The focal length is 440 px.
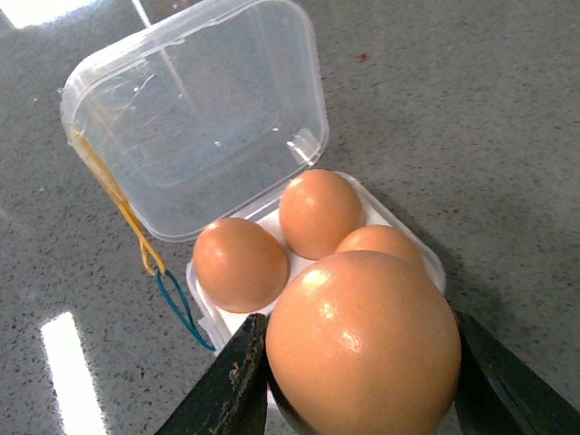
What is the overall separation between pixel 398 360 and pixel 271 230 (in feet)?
0.50

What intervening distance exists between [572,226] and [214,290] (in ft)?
0.59

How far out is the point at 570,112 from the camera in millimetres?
264

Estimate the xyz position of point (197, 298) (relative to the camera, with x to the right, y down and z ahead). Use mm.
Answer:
(-43, 38, 205)

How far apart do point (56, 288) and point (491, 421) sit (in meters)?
0.28

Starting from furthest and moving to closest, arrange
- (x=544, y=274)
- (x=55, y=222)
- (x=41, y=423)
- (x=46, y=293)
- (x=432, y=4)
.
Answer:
(x=432, y=4) → (x=55, y=222) → (x=46, y=293) → (x=41, y=423) → (x=544, y=274)

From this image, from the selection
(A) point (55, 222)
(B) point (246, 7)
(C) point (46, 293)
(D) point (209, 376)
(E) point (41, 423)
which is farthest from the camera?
(A) point (55, 222)

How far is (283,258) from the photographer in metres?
0.21

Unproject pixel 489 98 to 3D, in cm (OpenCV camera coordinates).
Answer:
(13.7, -8.2, 29.5)

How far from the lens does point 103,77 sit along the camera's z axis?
151mm

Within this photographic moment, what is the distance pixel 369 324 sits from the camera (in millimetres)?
76

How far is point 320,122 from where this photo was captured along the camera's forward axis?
0.716 feet

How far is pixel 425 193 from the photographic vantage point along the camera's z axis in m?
0.26

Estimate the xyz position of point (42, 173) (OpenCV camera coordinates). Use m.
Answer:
(-0.200, -0.036, 0.363)

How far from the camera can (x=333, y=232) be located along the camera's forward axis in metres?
0.20

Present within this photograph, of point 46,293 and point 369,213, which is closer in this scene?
point 369,213

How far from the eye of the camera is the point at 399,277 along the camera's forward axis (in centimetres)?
8.3

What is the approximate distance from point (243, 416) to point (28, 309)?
0.26 m

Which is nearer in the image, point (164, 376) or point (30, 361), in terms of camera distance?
point (164, 376)

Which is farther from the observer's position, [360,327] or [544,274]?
[544,274]

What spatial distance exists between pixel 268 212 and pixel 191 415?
0.17m

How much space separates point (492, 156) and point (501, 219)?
49mm

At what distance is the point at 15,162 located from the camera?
0.38 meters
